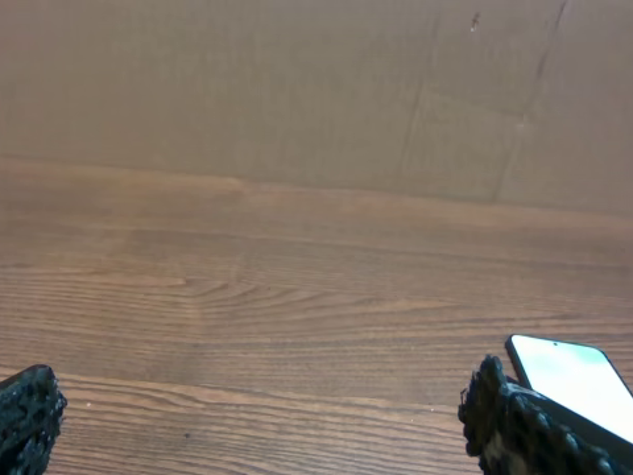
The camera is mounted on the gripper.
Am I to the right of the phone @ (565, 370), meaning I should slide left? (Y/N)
N
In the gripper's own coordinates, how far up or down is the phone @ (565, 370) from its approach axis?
down by 16 cm
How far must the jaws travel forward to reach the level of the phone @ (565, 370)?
18 cm
